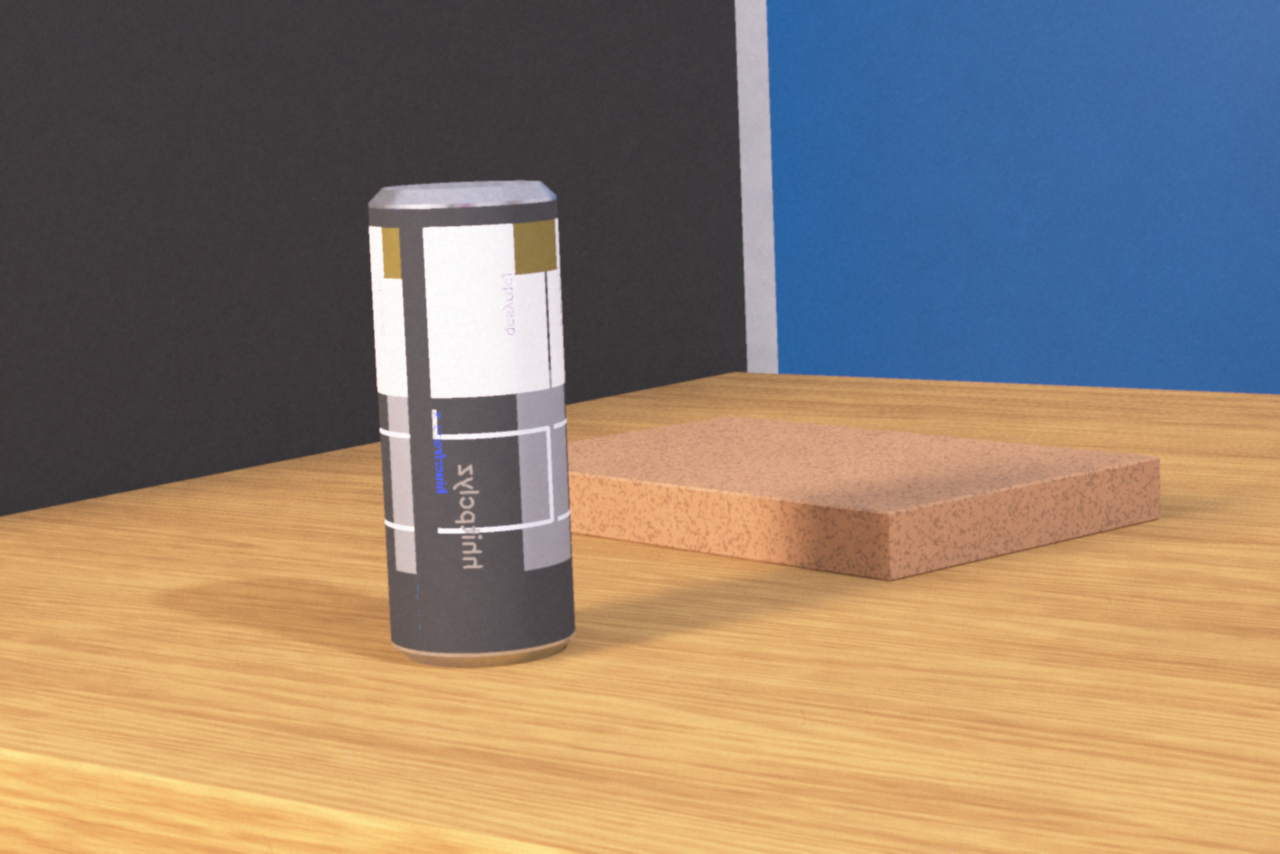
> Please tell me the depth of the surface at column 564, row 416 as seen from the camera.
roughly 75.2 cm
> Please tell me the depth of the can seen at column 472, row 421 as seen from the camera.
roughly 73.0 cm
> Please tell me the depth of the box seen at column 849, row 494 as seen from the camera.
roughly 87.7 cm
